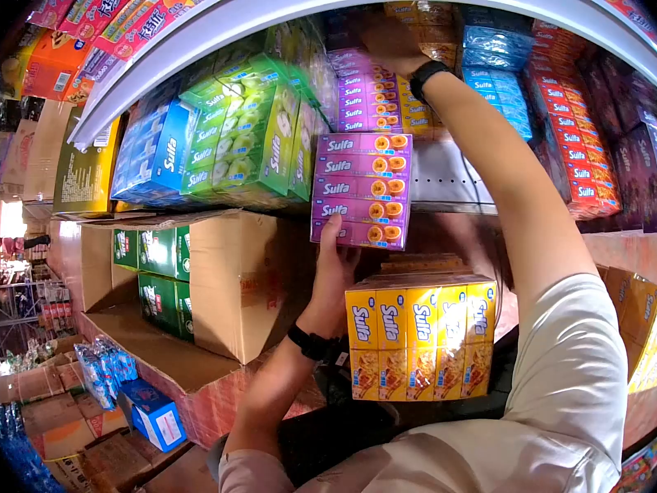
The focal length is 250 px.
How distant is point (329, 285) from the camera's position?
33.8 cm

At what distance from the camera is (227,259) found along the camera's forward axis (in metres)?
0.352

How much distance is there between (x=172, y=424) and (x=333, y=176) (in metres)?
1.422

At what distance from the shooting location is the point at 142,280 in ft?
1.509

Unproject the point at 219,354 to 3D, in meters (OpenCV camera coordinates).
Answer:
(-0.184, 0.178, 0.364)

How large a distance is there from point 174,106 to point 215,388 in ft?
3.375

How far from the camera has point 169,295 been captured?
43.3 centimetres

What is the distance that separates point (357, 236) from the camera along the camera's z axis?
326 mm

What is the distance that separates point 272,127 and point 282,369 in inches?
12.33

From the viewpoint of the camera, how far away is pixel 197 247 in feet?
1.241

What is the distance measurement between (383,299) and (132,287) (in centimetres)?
58.4

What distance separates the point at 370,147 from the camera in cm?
30.7

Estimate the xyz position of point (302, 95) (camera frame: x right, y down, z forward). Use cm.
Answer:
(-3.8, -21.2, 30.6)

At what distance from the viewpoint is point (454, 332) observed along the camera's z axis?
21.1cm

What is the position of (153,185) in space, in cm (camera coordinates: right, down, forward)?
(-20.9, -7.4, 24.0)

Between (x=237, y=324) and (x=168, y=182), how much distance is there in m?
0.221

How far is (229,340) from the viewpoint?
14.00 inches
